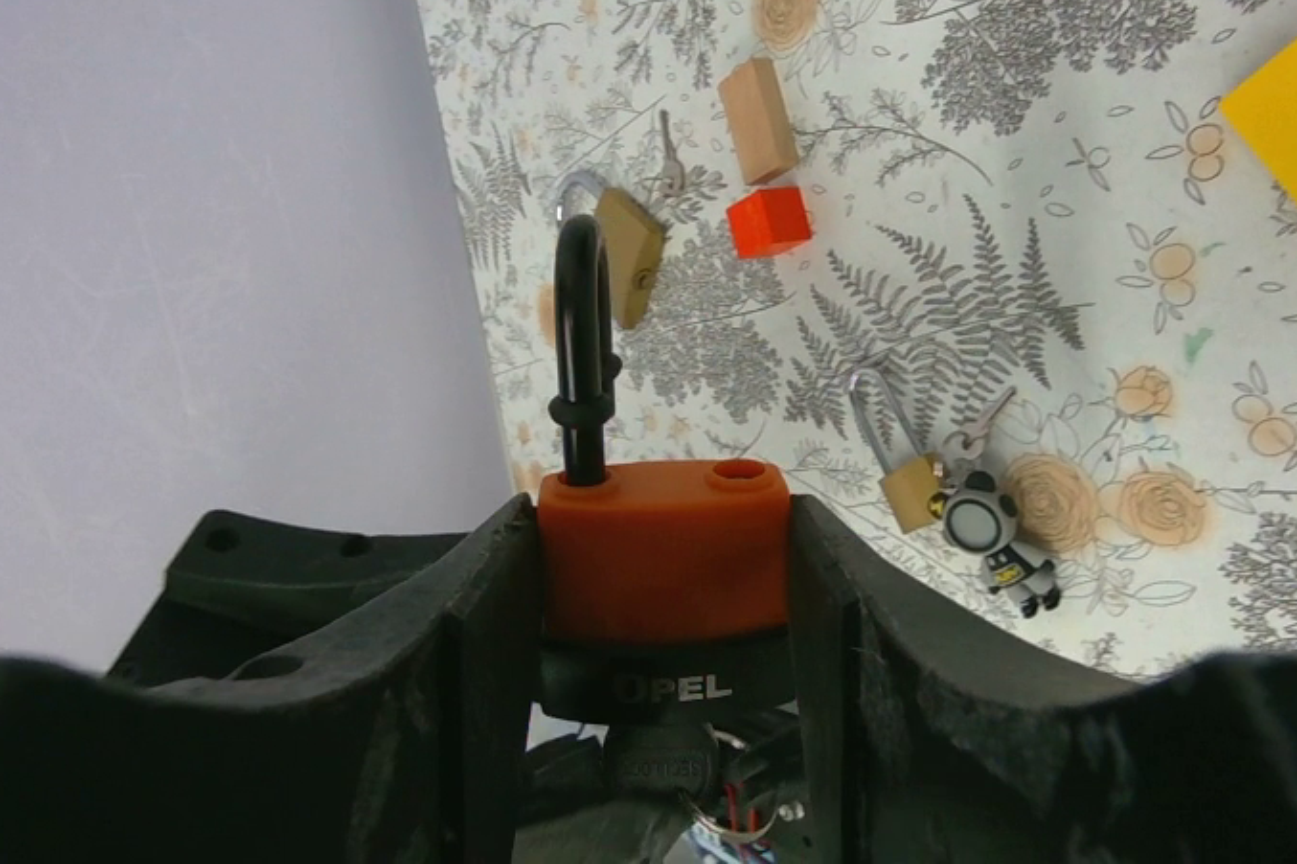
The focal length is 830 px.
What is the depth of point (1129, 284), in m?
0.27
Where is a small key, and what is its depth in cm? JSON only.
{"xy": [964, 443], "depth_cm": 33.1}
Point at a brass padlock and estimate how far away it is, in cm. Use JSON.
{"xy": [631, 232], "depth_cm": 46.0}
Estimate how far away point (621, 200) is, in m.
0.47
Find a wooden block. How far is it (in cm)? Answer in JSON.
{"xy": [750, 89], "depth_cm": 36.9}
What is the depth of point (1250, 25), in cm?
23.0
